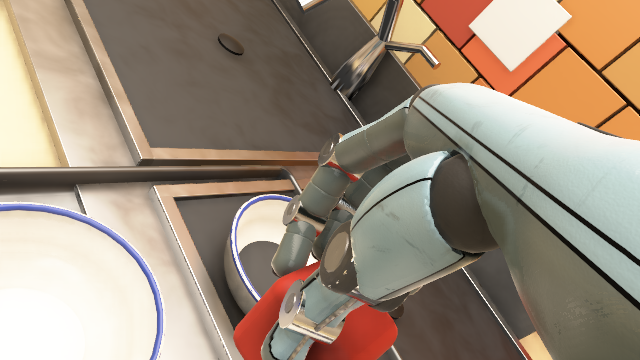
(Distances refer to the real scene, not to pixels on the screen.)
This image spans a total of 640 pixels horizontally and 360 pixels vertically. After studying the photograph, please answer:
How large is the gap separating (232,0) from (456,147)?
78.6 cm

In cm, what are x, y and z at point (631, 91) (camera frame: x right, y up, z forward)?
(46.3, 13.2, 67.0)

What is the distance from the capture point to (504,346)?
62.7cm

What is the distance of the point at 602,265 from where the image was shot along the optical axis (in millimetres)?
60

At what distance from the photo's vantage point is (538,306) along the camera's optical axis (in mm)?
71

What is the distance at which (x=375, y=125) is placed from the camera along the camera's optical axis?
0.563ft

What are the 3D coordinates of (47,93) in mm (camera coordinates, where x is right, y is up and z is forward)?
(-253, 80, 419)

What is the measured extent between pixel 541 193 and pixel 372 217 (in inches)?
2.01

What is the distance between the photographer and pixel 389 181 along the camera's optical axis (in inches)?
4.68

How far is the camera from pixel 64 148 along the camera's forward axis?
1.285ft

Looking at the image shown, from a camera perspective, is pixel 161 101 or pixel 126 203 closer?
pixel 126 203

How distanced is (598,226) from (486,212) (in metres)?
0.031

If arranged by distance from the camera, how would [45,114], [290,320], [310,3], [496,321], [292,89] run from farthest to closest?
1. [292,89]
2. [496,321]
3. [310,3]
4. [45,114]
5. [290,320]

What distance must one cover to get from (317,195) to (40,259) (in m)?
0.222

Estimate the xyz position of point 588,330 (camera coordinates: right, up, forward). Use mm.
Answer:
(36, -20, 61)

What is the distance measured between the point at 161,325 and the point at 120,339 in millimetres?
39

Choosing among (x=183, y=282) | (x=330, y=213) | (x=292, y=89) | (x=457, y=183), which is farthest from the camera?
(x=292, y=89)

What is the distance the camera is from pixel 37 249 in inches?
12.02

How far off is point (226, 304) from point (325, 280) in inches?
10.62

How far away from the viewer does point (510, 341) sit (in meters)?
0.645

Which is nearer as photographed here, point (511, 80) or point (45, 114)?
point (45, 114)

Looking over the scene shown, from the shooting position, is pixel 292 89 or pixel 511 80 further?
pixel 511 80

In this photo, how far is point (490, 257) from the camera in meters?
0.705
